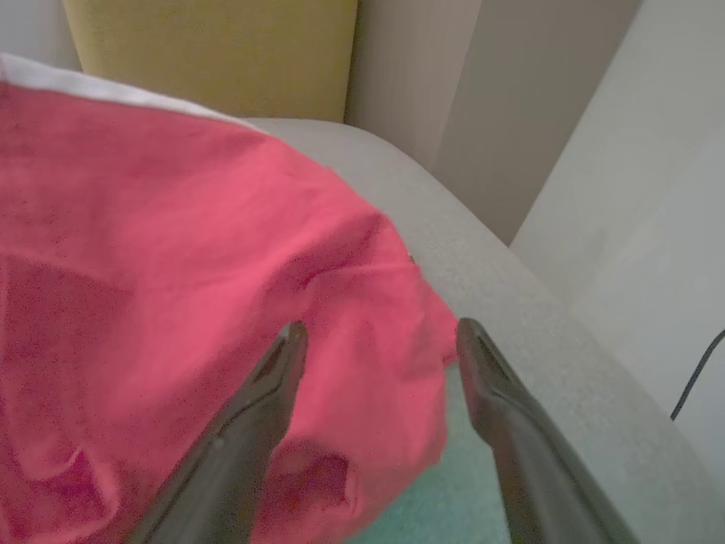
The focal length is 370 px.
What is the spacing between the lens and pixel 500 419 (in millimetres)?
73

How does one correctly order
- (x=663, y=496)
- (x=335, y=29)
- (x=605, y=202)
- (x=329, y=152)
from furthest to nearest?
1. (x=605, y=202)
2. (x=335, y=29)
3. (x=329, y=152)
4. (x=663, y=496)

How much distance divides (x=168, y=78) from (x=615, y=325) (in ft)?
2.214

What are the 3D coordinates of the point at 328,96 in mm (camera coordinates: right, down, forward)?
(-44, -232, 512)

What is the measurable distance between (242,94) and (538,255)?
51.4 centimetres

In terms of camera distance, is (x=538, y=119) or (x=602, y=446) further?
(x=538, y=119)

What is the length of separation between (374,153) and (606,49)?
331mm

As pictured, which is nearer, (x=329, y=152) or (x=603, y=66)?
(x=329, y=152)

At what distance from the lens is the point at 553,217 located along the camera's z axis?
60.0cm

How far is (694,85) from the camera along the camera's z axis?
16.06 inches

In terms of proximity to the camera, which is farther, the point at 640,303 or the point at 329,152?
the point at 640,303

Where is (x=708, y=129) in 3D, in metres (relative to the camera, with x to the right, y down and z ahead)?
(0.392, -0.163, 0.406)

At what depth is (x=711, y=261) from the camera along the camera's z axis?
0.430 m

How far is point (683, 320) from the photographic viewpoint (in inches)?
18.49

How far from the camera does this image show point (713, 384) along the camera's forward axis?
447 mm

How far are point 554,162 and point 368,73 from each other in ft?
1.008

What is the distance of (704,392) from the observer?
0.457 meters

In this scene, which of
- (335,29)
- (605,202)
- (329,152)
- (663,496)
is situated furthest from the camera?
(605,202)

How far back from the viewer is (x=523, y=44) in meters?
0.394

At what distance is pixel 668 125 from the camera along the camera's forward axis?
441 mm

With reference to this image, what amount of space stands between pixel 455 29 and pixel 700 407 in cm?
56.5

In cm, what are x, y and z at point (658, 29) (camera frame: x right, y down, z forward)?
(34.5, -28.4, 42.7)

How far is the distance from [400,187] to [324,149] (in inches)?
3.18
